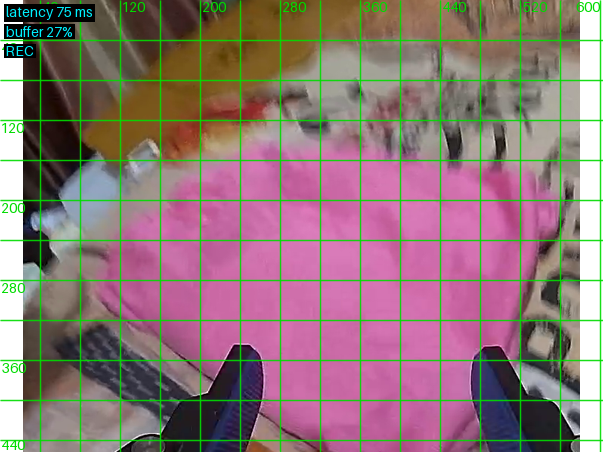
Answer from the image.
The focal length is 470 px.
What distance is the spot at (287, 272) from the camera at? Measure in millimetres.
~207 mm
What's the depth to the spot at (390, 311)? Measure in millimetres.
~179 mm
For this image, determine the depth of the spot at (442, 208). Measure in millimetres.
~206 mm
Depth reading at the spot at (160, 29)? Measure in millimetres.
~1549 mm
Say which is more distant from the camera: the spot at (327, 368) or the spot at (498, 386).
the spot at (327, 368)
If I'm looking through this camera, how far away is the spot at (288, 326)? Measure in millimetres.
~186 mm
